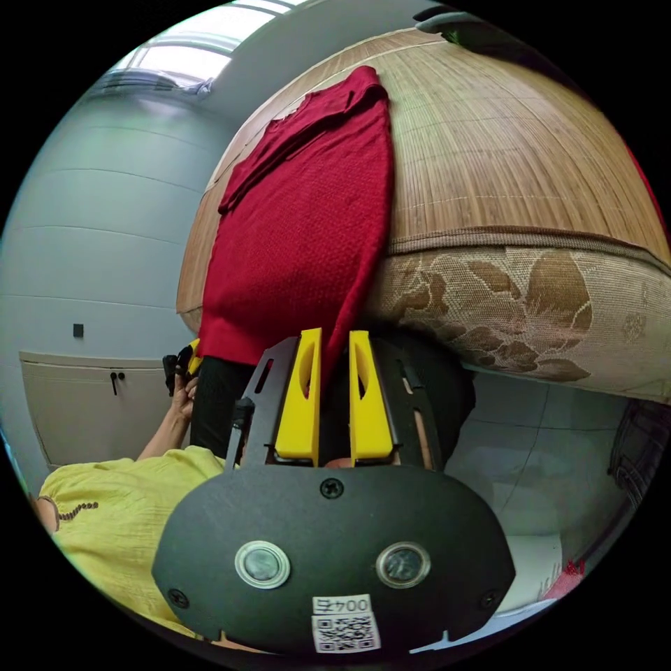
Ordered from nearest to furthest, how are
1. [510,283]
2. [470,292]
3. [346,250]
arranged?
[510,283] < [470,292] < [346,250]

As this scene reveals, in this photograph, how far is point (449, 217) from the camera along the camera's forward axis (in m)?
0.12

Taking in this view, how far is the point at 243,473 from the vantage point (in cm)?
4.7

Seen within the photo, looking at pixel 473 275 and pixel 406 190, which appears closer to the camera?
pixel 473 275

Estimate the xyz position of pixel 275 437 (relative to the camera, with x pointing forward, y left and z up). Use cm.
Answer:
(6.6, 2.3, -3.4)

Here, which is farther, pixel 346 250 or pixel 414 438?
pixel 346 250

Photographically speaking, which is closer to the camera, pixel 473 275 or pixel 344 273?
pixel 473 275

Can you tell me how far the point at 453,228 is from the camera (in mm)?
115

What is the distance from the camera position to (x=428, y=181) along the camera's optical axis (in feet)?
0.41

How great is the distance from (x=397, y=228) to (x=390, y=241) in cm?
1.3

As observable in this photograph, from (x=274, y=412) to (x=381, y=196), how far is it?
0.590 feet

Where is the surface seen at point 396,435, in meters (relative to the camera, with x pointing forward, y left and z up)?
(0.066, -0.022, -0.034)

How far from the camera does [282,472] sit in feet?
0.16

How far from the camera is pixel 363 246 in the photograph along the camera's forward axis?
0.14m

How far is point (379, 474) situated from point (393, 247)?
0.16 m

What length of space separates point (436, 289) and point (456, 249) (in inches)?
1.30

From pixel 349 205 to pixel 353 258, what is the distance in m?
0.06

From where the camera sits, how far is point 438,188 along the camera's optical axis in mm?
120

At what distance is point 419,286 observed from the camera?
143 millimetres

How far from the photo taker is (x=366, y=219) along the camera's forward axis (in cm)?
14.4

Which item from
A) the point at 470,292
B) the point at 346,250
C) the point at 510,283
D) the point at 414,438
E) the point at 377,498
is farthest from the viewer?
the point at 346,250

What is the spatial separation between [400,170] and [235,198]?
1.301 ft

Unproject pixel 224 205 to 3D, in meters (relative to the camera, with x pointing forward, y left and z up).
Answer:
(0.379, 0.290, 0.349)
